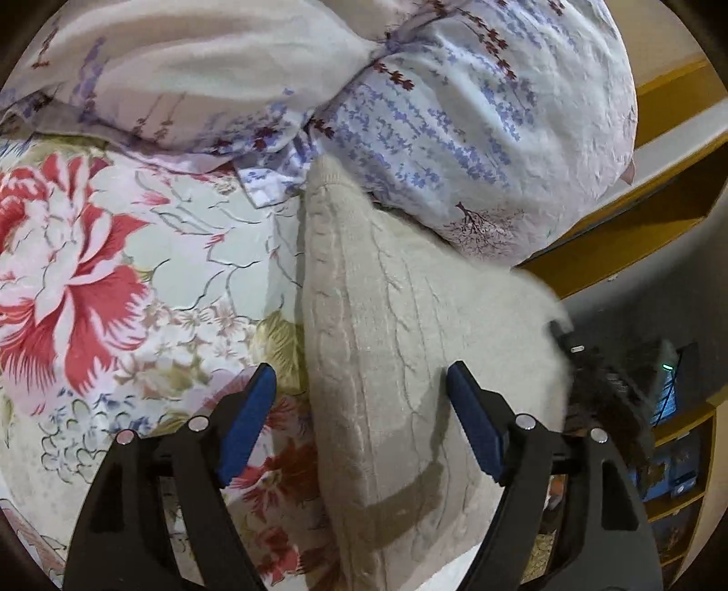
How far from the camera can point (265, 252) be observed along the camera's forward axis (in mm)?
149

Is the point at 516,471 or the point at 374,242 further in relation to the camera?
the point at 374,242

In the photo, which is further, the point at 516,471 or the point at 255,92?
the point at 255,92

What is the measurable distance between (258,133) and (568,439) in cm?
21.2

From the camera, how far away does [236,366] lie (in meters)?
0.114

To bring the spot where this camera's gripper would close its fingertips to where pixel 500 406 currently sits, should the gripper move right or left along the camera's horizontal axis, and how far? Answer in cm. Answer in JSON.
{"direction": "right", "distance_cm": 5.0}

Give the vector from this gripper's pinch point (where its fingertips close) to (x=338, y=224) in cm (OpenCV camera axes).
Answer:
(-1.2, -7.1, 0.7)

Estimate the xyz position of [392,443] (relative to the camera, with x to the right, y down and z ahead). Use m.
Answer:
(0.012, 0.057, 0.099)

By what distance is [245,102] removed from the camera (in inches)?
4.32

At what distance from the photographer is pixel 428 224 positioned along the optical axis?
0.301 metres

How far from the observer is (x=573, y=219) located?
1.071 ft

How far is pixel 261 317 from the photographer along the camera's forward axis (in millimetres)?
133

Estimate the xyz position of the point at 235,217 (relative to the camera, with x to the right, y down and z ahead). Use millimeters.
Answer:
(-71, -45, 143)

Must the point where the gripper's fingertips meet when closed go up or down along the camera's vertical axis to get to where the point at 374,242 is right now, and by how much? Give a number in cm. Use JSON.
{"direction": "up", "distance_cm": 6.2}

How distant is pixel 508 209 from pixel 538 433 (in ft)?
0.909

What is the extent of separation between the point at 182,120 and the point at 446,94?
0.600 feet

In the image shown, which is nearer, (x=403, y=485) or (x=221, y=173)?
(x=403, y=485)

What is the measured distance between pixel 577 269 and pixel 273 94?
1831 millimetres

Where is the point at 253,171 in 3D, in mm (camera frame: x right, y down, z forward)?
(-71, -82, 160)

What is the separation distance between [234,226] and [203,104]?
0.234 ft

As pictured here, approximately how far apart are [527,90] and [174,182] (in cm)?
27.4

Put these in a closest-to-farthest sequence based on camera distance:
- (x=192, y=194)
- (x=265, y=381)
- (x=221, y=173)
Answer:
(x=265, y=381)
(x=192, y=194)
(x=221, y=173)

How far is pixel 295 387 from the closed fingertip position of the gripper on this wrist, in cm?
3.6

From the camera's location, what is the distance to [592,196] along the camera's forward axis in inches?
11.28

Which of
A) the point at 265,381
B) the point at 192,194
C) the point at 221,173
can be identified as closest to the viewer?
the point at 265,381

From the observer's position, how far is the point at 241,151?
143 millimetres

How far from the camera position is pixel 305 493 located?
0.111 meters
